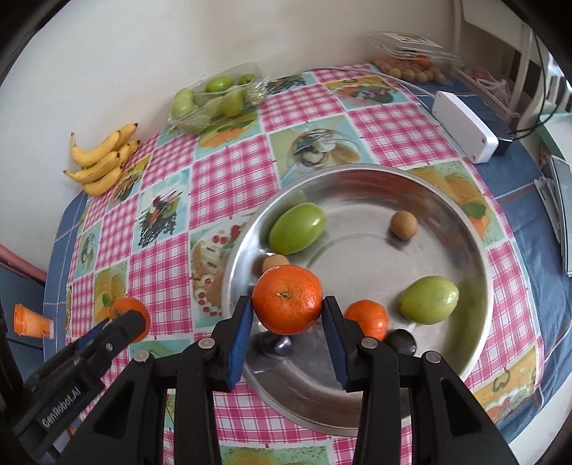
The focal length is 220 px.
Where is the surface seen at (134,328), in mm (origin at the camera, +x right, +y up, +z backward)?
(-104, -58, -118)

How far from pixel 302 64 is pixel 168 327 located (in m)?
0.525

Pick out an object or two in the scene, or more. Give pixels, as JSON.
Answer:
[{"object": "tray", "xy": [479, 243]}]

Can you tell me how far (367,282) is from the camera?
18.5 centimetres

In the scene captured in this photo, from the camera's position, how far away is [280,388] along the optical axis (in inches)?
5.85

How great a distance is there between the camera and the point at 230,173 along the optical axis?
27.9 centimetres

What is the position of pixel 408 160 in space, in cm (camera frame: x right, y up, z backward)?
(14.9, 10.4, -22.0)

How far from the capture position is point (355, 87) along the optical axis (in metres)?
0.295

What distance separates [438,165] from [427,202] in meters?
0.084

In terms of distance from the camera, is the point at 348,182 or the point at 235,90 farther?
the point at 235,90

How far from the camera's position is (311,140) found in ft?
0.871

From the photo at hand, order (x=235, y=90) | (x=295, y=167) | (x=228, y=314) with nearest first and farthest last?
(x=228, y=314) → (x=295, y=167) → (x=235, y=90)

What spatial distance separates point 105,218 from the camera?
1.122ft

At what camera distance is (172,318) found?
0.728 ft

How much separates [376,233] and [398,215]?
29 mm

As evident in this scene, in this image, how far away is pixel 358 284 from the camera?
7.36 inches

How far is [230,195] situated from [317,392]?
238 mm

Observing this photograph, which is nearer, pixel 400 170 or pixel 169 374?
pixel 169 374
